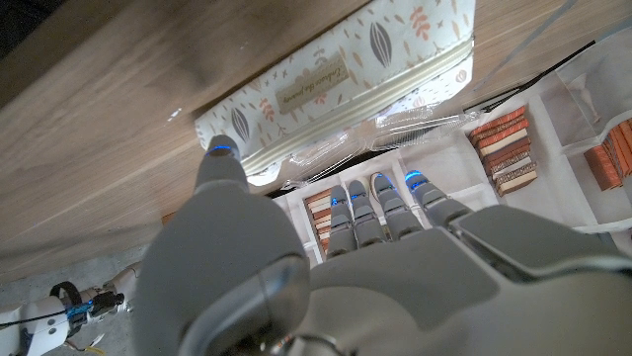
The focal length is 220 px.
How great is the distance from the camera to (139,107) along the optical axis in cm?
14.4

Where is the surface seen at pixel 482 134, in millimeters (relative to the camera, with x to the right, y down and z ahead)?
(477, -143, 632)

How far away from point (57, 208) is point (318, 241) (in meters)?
0.62

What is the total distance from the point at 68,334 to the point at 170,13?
1.649ft

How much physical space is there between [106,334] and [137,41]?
1079 millimetres

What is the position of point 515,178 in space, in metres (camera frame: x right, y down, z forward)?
(0.567, -0.027, 0.624)

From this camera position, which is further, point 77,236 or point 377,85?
point 77,236

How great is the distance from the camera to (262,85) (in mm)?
147

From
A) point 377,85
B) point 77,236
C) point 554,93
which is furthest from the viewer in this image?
point 554,93

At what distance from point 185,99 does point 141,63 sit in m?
0.04

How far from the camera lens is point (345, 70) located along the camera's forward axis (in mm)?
136

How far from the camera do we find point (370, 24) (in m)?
0.13

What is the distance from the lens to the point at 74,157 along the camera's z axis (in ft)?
0.56

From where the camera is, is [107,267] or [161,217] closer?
[161,217]

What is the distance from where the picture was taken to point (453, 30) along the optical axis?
4.92 inches

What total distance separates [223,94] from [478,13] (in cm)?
21.9

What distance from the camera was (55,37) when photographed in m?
0.09

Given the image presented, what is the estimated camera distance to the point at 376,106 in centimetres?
13.8

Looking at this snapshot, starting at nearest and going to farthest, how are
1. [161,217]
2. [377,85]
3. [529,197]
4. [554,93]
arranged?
[377,85]
[161,217]
[554,93]
[529,197]

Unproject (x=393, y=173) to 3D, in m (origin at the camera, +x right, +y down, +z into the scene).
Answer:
(0.249, -0.046, 0.711)

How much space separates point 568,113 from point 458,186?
0.30 meters

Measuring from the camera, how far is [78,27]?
0.291ft

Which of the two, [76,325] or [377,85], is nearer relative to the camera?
[377,85]
